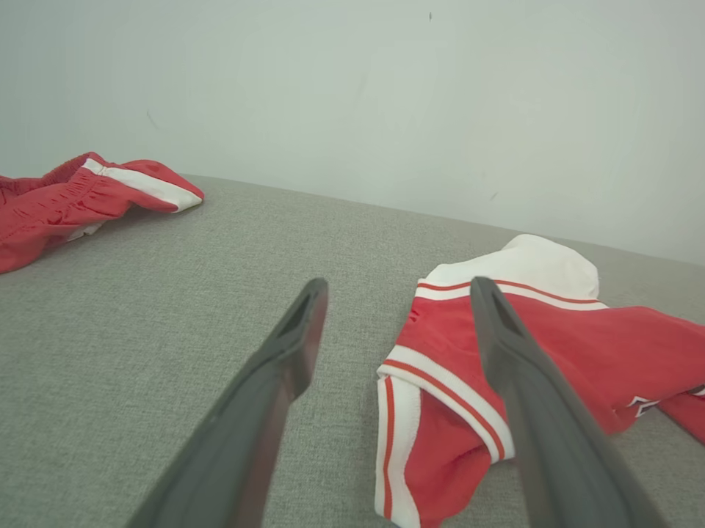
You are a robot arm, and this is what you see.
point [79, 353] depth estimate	224 mm
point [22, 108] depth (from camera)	635 mm
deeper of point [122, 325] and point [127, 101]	Point [127, 101]
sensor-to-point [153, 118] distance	630 mm
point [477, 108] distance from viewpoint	582 mm
